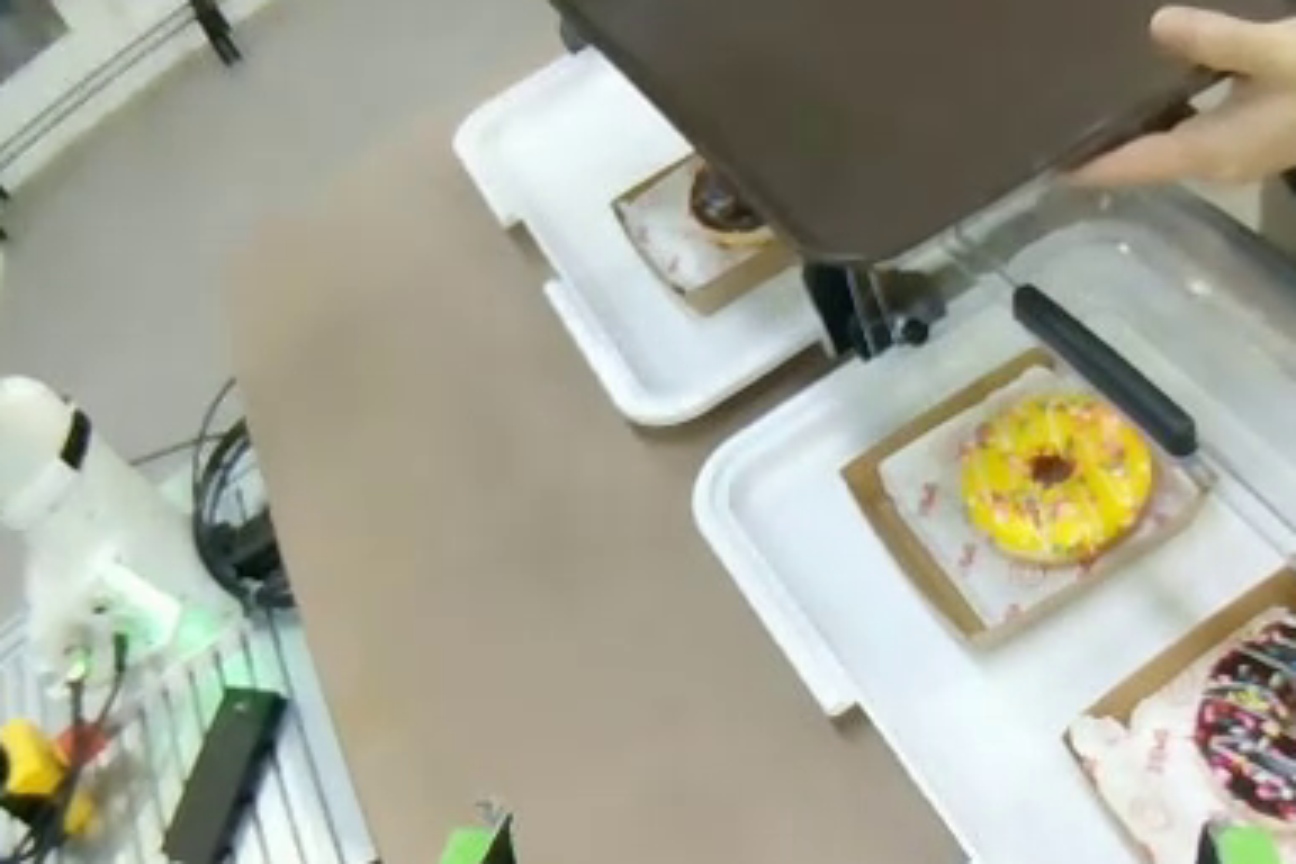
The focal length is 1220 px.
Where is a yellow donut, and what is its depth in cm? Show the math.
Location: (1058, 474)
Edges: (963, 479), (1155, 479)
Span in pixels = 1155 - 963 = 192 px
Real span ≈ 9.5 cm
Distance = focal length * real span / span in pixels = 1220 * 9.5 / 192 = 60.4 cm
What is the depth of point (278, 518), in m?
0.79
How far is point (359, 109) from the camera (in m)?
2.96
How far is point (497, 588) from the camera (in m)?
0.69
